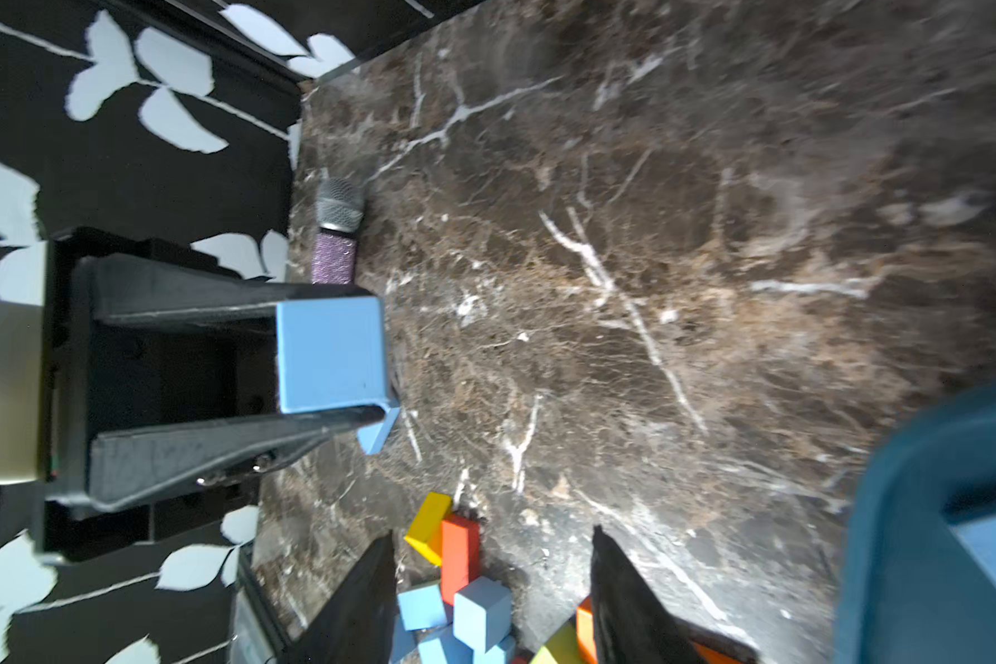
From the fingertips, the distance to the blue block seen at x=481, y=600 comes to 0.21 m.
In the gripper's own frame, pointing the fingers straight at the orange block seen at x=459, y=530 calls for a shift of 0.02 m left and 0.17 m down.
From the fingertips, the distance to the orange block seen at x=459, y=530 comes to 0.22 m.
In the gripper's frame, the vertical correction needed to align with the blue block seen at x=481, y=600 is 0.19 m down.
